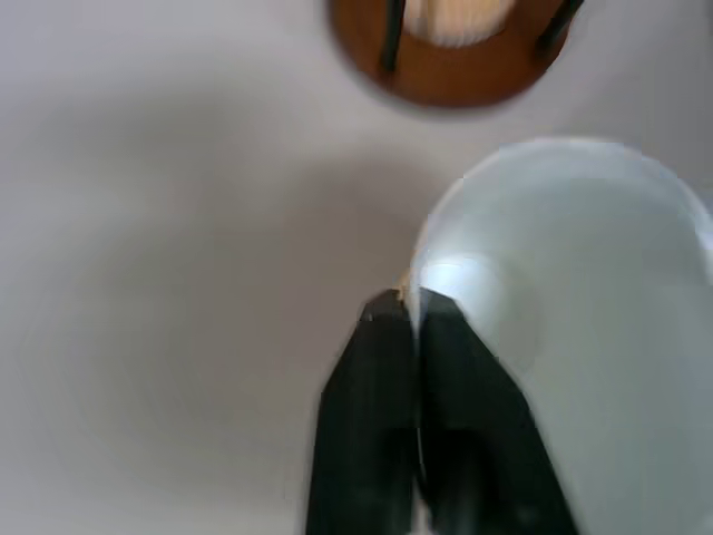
<question>how about the surface at <471, 274>, is it farther than 0.29 m from the camera
True or false?</question>
<answer>false</answer>
<question>Find the depth of the surface at <419, 371>.</question>
<answer>0.068 m</answer>
<question>Can you tell me which is farther away, the surface at <501, 260> or the surface at <402, 69>?</question>
<answer>the surface at <402, 69></answer>
<question>Need depth of the surface at <439, 386> from the camera.</question>
<answer>0.064 m</answer>
